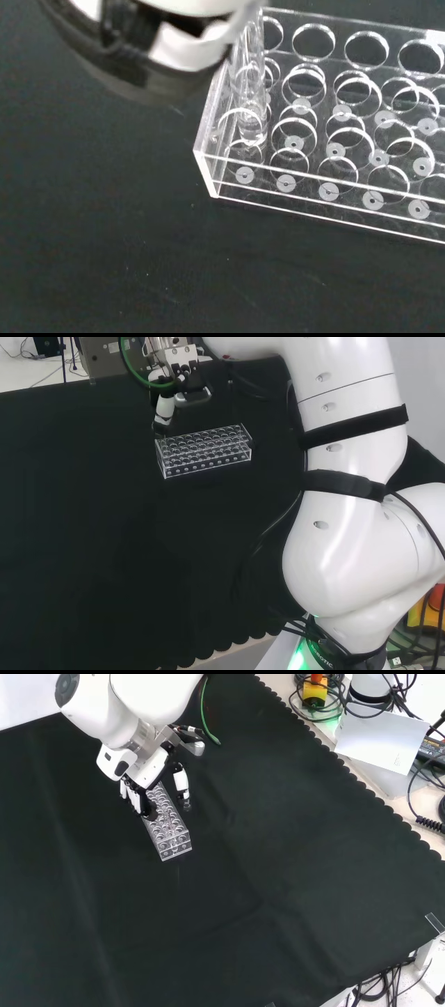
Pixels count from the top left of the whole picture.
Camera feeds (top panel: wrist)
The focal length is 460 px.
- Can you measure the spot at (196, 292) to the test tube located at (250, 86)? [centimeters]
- Approximately 11.4 centimeters.
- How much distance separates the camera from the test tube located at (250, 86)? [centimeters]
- The test tube located at (250, 86) sits about 21.9 centimeters away.
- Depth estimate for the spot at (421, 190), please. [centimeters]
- Looks like 25.5 centimeters.
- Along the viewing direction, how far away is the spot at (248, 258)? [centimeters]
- It's 25.3 centimeters away.
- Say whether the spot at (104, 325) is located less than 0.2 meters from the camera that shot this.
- no
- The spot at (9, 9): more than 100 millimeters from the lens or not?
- yes
